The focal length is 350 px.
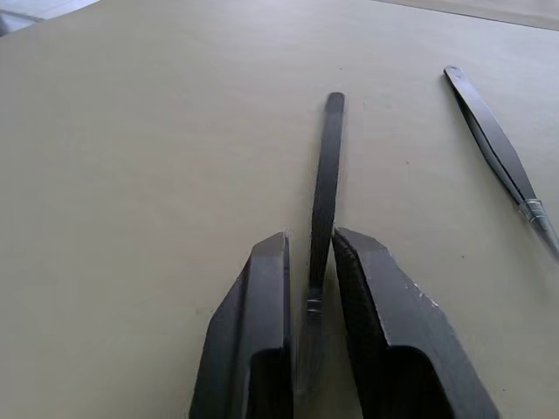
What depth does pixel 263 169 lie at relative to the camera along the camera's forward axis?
0.125m

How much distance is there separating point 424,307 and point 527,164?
0.094 m

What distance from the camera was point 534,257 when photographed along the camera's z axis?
9.9cm

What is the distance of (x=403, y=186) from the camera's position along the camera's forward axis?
118mm

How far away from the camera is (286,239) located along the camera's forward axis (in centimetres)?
9.8

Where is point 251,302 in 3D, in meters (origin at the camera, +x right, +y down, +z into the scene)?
(-0.005, 0.018, 0.066)

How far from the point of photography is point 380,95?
0.506 ft

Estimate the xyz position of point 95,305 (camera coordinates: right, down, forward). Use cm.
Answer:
(-4.8, 2.5, 9.0)

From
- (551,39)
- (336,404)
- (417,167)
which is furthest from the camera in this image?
(551,39)

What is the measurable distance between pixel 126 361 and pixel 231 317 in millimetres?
34

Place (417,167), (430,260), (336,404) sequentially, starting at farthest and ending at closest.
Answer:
(417,167) > (430,260) > (336,404)

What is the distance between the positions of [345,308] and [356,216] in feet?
0.106

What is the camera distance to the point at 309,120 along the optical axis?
0.141m

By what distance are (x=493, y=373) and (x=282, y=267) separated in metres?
0.054

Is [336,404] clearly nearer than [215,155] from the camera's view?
Yes

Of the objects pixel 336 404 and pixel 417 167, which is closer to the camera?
pixel 336 404

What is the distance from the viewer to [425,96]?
0.506ft

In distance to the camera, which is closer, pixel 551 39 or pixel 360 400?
pixel 360 400

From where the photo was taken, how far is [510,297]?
0.297 feet

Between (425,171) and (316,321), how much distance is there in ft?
0.234

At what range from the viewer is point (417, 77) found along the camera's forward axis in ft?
0.544

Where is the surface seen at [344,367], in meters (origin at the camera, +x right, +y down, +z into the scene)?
(0.015, 0.036, 0.077)
